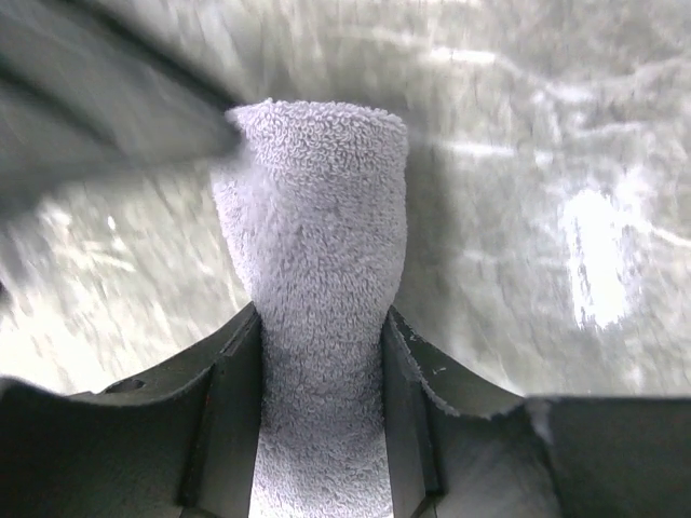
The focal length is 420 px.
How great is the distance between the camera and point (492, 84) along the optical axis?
0.14 metres

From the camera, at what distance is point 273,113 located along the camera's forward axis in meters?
0.12

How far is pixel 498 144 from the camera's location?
140 millimetres

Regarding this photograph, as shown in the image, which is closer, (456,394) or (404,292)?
(456,394)

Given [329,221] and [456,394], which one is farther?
[329,221]

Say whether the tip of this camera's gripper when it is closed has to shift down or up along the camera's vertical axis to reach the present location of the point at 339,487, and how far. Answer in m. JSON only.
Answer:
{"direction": "down", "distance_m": 0.049}

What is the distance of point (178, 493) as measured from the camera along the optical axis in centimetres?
7.2

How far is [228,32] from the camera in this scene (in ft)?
0.53

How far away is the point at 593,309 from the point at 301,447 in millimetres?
105

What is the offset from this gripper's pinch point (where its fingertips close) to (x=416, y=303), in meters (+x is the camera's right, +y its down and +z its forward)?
(0.033, -0.002, 0.009)

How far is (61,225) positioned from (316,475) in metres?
0.17

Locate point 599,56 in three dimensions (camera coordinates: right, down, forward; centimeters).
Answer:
(7.8, -6.2, 12.7)

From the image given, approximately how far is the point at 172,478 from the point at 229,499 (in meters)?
0.04

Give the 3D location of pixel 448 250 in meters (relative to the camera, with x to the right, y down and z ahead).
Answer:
(0.037, -0.004, 0.152)

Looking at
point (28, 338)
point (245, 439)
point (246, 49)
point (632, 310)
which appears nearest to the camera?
point (245, 439)

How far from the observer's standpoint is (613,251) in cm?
13.6

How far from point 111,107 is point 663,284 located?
0.17m

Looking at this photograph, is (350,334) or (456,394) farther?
(350,334)

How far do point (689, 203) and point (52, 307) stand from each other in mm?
273

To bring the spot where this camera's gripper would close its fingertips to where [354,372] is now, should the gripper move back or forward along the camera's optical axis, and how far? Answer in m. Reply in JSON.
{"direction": "back", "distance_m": 0.027}

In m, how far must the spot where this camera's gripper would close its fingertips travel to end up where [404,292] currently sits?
0.03

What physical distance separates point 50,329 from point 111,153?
0.15 meters

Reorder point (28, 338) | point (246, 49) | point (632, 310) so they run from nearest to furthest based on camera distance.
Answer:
point (632, 310)
point (246, 49)
point (28, 338)

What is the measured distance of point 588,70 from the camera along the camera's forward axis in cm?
12.9

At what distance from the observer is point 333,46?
0.15 meters

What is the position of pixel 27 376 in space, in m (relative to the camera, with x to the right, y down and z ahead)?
(-0.174, 0.063, 0.230)

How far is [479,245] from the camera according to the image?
0.486 feet
